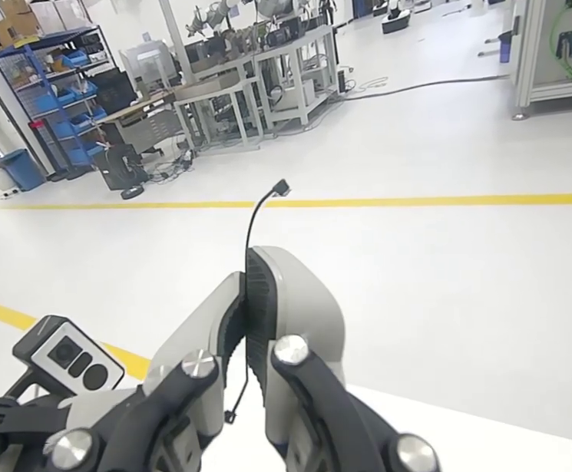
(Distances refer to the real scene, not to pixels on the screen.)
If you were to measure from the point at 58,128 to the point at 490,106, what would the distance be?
519.8 cm

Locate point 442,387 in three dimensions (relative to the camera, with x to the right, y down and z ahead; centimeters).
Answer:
(49.7, 49.7, 112.8)

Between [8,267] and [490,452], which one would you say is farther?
[8,267]

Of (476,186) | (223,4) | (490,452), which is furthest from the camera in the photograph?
(223,4)

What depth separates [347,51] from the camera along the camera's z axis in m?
5.82

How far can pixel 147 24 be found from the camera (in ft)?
16.10

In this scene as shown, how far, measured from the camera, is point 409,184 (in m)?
2.33

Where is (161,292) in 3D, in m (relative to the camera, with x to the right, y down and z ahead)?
(-0.744, 0.337, 1.923)

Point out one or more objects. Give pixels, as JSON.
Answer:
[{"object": "black zip tie", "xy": [281, 187]}]

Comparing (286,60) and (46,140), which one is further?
(46,140)

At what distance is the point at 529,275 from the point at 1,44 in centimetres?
607.7

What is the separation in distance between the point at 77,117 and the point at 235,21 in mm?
2533

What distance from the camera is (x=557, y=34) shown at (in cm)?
253.1

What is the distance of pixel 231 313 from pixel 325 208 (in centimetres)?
225.4

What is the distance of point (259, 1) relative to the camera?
3.50 metres

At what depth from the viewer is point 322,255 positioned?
1900 mm

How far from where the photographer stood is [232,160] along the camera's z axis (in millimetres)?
3688

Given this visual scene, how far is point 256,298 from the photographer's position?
108 millimetres
